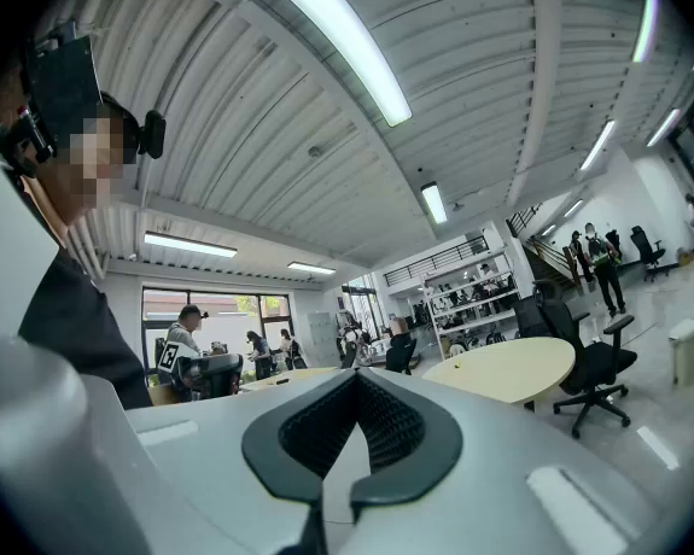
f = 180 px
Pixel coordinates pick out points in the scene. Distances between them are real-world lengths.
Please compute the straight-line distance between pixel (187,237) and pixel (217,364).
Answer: Around 2.94 m.
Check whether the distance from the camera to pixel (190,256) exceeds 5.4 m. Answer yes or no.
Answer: no
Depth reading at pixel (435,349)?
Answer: 3.98 m or so.
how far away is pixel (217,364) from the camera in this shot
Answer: 0.27 m from the camera.
